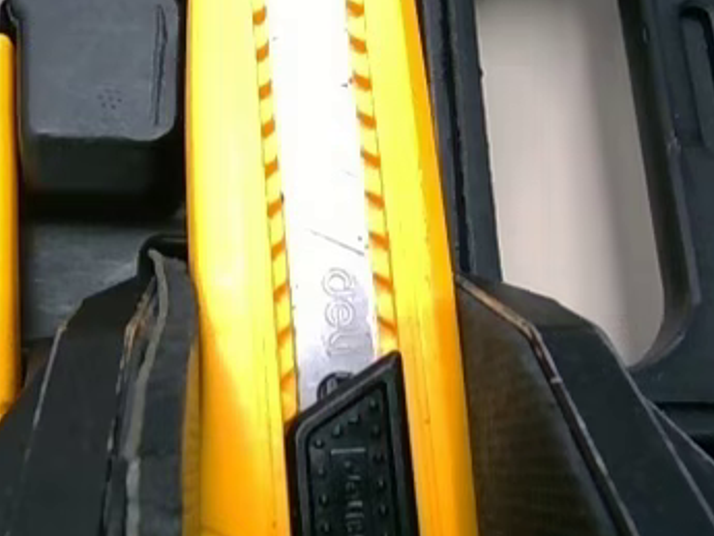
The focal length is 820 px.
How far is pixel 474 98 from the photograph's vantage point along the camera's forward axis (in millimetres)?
127

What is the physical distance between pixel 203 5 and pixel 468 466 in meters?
0.066

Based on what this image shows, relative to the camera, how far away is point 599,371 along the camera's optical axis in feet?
0.238

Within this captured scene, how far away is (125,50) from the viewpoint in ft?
0.357

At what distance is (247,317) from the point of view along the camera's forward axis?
3.54 inches

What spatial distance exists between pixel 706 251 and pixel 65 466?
10.3 centimetres

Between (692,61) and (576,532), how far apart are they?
102 mm

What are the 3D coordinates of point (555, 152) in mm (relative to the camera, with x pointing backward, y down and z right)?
(-147, -20, 34)

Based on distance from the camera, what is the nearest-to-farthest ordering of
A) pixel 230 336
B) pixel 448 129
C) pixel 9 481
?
1. pixel 9 481
2. pixel 230 336
3. pixel 448 129

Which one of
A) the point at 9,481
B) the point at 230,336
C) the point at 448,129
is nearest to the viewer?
the point at 9,481

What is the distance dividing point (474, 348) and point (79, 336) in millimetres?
41

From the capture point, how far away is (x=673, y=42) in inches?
5.54

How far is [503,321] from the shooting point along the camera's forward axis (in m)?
0.082

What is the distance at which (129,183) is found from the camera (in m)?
0.109

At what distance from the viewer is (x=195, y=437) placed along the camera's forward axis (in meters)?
0.075

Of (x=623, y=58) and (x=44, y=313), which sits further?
(x=623, y=58)

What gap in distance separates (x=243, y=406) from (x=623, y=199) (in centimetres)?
8.5

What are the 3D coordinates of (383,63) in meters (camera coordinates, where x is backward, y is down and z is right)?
(-0.104, -0.026, 0.003)

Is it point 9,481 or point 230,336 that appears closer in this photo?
point 9,481

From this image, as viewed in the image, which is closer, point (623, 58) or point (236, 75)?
point (236, 75)

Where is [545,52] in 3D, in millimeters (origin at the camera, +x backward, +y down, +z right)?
(-154, -40, 34)

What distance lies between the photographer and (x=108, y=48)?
0.109 metres

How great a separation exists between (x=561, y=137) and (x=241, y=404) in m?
0.087
